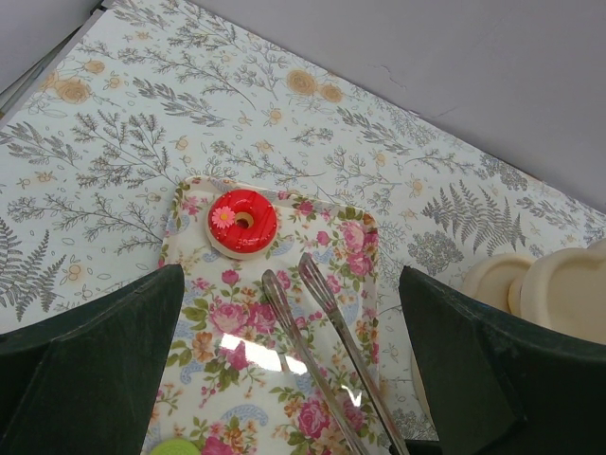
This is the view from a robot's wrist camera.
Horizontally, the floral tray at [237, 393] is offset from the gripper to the left.
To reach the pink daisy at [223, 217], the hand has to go left.
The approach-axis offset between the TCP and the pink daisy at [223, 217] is 143 mm.
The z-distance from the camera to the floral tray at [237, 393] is 318 mm.
